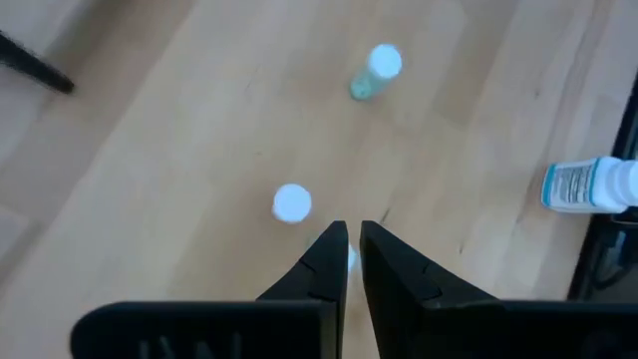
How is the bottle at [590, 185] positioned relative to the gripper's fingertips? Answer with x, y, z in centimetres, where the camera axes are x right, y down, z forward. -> (24.1, -1.6, 18.9)
